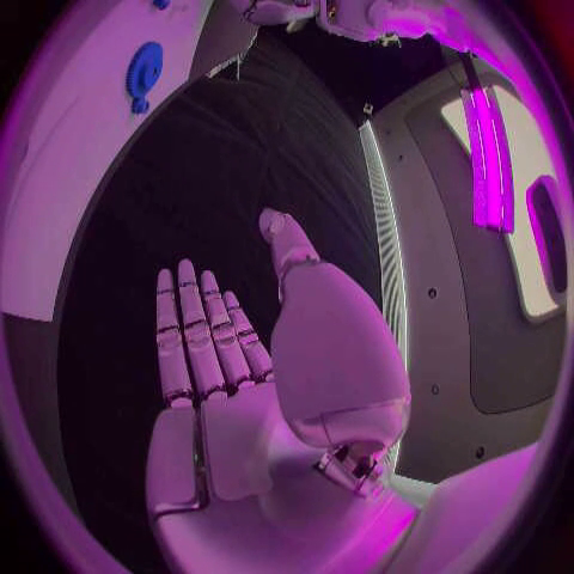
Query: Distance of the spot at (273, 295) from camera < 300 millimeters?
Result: No
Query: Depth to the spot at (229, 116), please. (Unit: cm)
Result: Approximately 61.3 centimeters
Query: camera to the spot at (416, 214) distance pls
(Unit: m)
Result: Approximately 1.285 meters
